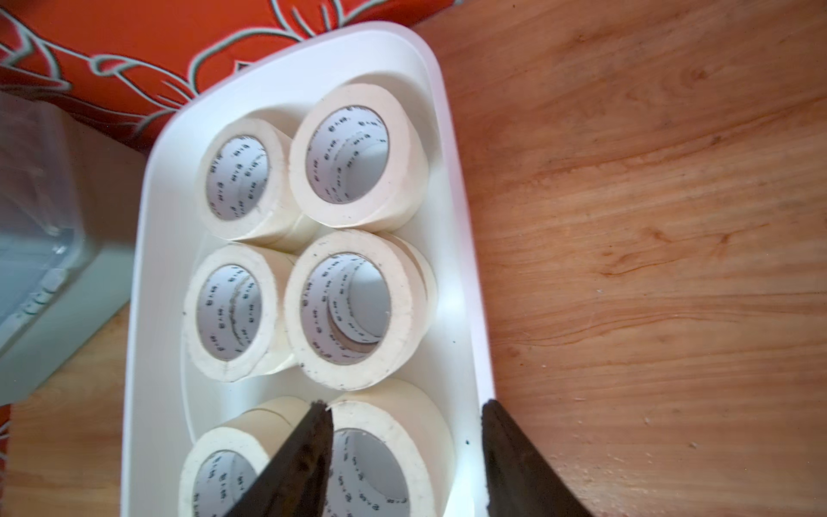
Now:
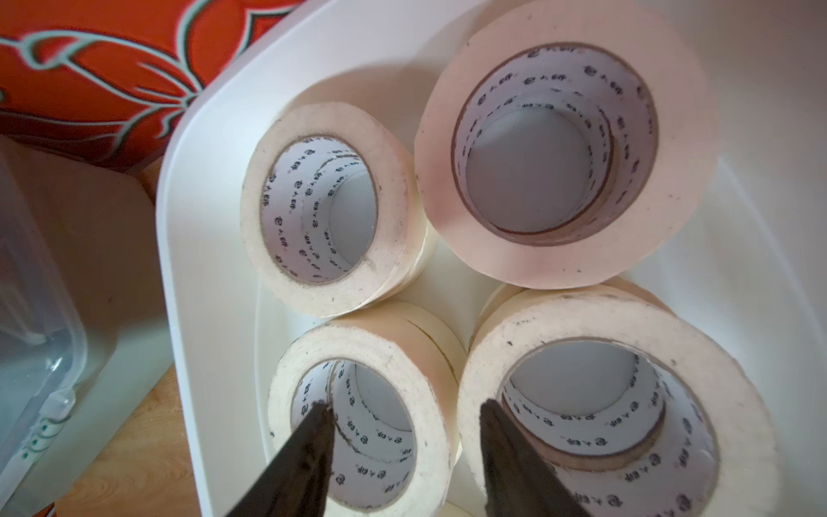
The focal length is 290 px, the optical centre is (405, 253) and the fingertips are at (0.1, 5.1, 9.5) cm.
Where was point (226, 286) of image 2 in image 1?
[181, 224]
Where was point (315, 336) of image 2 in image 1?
[222, 251]
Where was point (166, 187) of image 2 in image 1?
[156, 152]
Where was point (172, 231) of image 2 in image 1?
[153, 180]
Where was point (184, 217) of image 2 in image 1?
[163, 176]
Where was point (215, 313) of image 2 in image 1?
[169, 238]
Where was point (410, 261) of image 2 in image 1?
[285, 215]
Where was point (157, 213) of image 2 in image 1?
[146, 167]
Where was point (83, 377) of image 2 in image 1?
[75, 264]
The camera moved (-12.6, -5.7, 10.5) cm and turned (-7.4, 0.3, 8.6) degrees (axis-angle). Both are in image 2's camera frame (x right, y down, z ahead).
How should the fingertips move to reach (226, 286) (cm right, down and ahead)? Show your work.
In image 1: (181, 224)
Lens distortion: small, but non-square pixels can throw off triangulation
Depth by eye ≈ 22.2 cm
Right of the camera ≈ -13.7 cm
Down from the camera ≈ 2.3 cm
Offset = (right, down, depth) − fingertips = (-13.7, 2.3, 22.2) − (0.1, 5.1, 9.5) = (-13.8, -2.8, 12.7) cm
Between the fingers? no
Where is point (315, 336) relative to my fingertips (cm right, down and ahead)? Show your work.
In image 1: (222, 251)
Lens distortion: small
Corrected for the turn = (222, 251) rotated by (7.4, -0.3, -8.6) degrees = (218, 241)
Disparity in x = 218 − 315 = -97 px
Pixels from centre = 218 − 405 = -187 px
Depth = (focal length × move right − pixels from centre × move ahead) ÷ disparity = (290 × (-12.6) − (-187) × 10.5) ÷ (-97) = (-3654 − (-1963.5)) ÷ (-97) = -1690.5 ÷ (-97) = 17.4 cm
Right of the camera ≈ -5.4 cm
Down from the camera ≈ 4.6 cm
Offset = (right, down, depth) − fingertips = (-5.4, 4.6, 17.4) − (0.1, 5.1, 9.5) = (-5.5, -0.5, 7.9) cm
Between the fingers? no
